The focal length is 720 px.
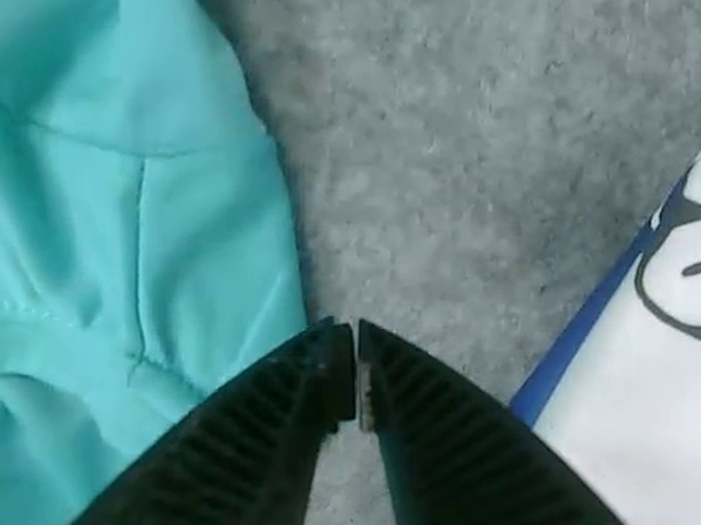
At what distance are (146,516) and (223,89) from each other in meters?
0.099

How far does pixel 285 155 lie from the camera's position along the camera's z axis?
17.4 centimetres

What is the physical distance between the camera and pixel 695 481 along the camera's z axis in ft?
0.479

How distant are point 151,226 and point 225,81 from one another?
0.037 m

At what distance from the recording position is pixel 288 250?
174mm

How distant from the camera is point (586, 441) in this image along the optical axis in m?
0.148

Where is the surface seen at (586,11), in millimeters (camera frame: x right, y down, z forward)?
(55, -59, 165)

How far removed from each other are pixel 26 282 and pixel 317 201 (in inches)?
2.73

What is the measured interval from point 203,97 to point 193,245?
1.32 inches

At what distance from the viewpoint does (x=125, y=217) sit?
167 mm

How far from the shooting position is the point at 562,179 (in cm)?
17.6

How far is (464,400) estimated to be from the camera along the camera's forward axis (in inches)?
4.35

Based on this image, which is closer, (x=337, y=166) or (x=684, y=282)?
(x=684, y=282)

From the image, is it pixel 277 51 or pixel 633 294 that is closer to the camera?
pixel 633 294

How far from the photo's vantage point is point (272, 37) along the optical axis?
16.7 cm

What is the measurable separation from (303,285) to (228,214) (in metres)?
0.028

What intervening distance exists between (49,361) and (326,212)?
0.241 feet

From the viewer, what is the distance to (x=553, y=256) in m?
0.181

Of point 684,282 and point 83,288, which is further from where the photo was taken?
point 83,288

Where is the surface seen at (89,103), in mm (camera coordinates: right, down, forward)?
(-58, -36, 164)

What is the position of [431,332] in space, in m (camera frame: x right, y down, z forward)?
(0.021, 0.018, 0.186)
